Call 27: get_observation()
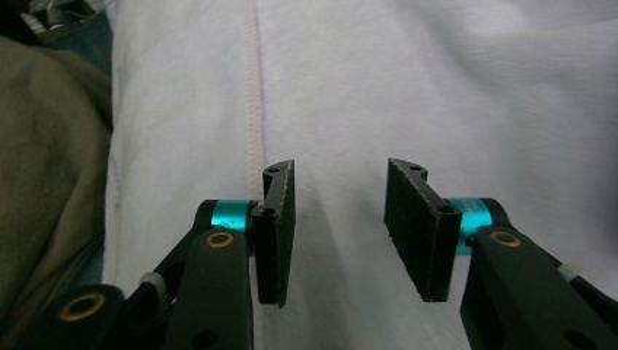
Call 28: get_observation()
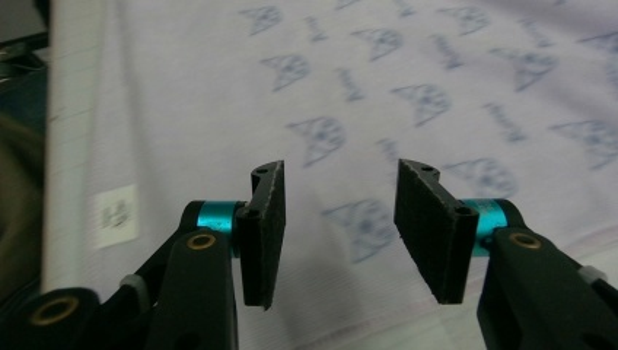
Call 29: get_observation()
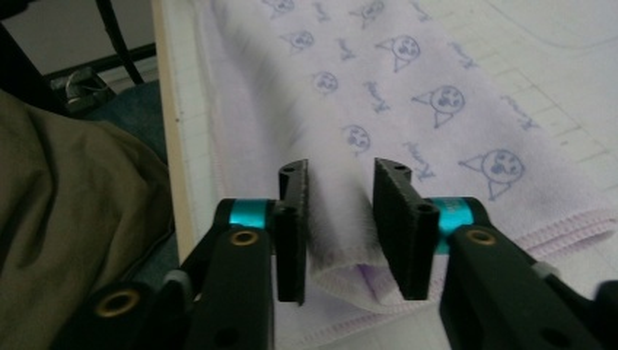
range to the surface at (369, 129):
0.189m
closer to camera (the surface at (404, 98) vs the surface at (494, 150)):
the surface at (494, 150)
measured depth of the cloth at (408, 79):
0.203m
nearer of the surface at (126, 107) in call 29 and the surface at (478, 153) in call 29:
the surface at (478, 153) in call 29
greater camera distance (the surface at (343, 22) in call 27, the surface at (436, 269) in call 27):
the surface at (343, 22) in call 27
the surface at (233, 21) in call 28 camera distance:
0.221m
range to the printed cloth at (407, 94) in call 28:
0.180m
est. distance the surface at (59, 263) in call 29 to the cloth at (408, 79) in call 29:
0.286m
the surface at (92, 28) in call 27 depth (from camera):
0.298m
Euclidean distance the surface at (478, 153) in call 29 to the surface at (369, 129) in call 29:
0.060m
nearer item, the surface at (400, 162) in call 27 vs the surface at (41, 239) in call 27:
the surface at (400, 162) in call 27
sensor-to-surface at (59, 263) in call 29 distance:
0.238m
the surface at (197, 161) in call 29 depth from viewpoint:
0.211m
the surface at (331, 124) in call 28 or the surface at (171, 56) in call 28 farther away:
the surface at (171, 56) in call 28
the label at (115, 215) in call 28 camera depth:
0.153m
